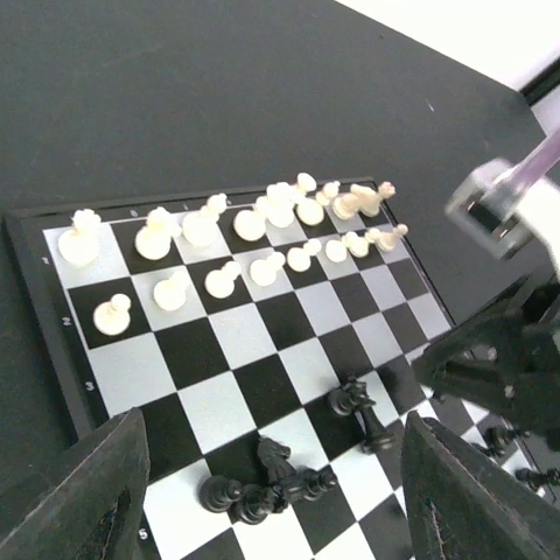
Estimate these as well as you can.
Advance the TCP 49 mm along its approach direction: would it remain short of the board at x=218, y=372? Answer: yes
For the fingers to point straight at the black pawn at x=221, y=492, how much horizontal and vertical travel is needed? (in millimetres) Leave out the unit. Count left and down as positive. Answer: 24, 96
How far in front of the end effector tip, along its axis, is the black pawn at x=221, y=492? (in millimetres) Leave out the unit. Answer: 66
Looking at the image, does the board at x=218, y=372 sit to the right of the end effector? Answer: no
